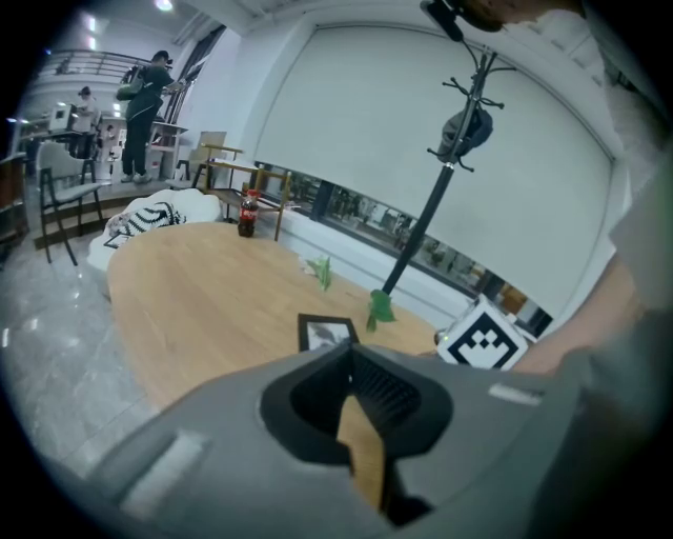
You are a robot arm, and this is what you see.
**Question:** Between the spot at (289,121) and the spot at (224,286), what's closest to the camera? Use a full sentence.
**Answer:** When the spot at (289,121) and the spot at (224,286) are compared by distance to the camera, the closer is the spot at (224,286).

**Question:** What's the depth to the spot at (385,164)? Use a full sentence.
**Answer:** Seen from the camera, the spot at (385,164) lies at a depth of 101.9cm.

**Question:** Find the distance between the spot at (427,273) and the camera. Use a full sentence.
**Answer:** In this image, the depth of the spot at (427,273) is roughly 122.6cm.

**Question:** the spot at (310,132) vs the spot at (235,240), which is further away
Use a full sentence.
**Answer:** Of the pair the spot at (310,132) and the spot at (235,240), the one farther out is the spot at (310,132).

